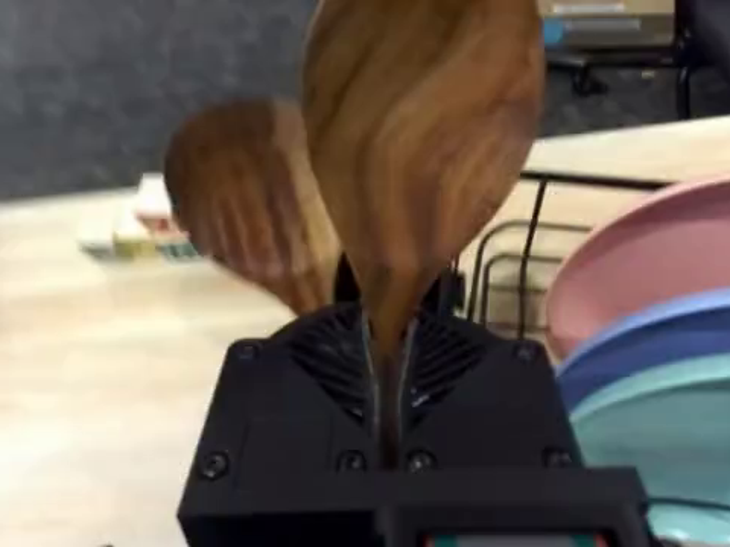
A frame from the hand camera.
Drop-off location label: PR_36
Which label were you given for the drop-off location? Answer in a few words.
PR_36

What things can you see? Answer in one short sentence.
I can see two wooden utensils, a black gripper, a black wire rack, pink, blue and teal plates, and some small blurry items on a pale table.

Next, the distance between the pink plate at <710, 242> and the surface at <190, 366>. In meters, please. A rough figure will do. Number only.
0.33

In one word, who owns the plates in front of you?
Unknown

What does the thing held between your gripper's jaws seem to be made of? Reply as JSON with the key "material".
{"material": "wood"}

